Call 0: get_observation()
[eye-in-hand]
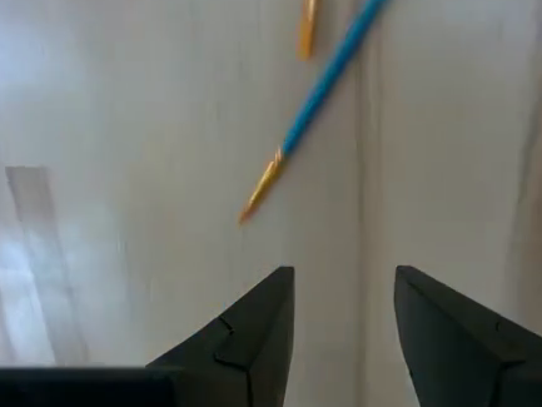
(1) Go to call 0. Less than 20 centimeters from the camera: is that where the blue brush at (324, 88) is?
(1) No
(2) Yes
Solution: 2
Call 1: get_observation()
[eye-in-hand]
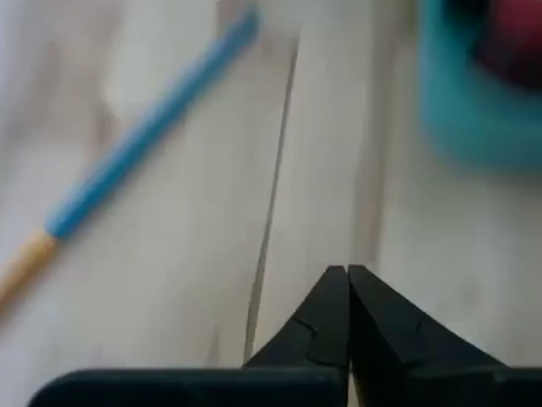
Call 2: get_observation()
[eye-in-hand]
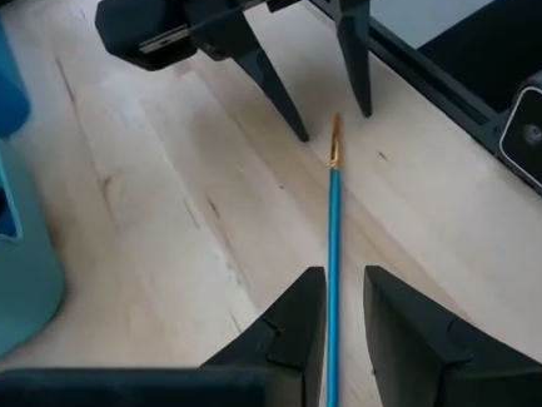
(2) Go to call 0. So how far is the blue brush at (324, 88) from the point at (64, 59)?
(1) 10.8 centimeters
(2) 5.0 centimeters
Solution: 1
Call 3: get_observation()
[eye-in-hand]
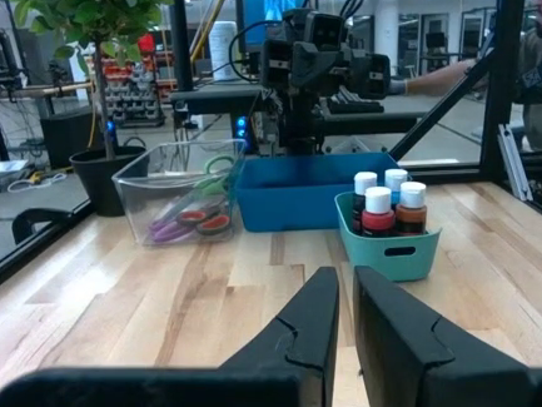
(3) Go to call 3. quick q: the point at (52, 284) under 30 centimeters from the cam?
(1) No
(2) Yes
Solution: 1
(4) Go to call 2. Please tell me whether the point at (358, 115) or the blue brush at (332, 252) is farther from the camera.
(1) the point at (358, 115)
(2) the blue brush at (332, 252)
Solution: 1
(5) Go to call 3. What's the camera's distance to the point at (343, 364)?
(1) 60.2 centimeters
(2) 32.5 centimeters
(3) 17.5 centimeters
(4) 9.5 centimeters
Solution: 2
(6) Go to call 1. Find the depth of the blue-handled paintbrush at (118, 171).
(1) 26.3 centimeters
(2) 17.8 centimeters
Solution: 2
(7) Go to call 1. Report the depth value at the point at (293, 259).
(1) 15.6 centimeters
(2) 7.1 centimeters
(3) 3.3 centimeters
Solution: 1
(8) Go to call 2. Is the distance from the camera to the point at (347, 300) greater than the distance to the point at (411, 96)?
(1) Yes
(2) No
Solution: 2
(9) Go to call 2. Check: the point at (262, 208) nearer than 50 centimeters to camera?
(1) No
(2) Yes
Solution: 2
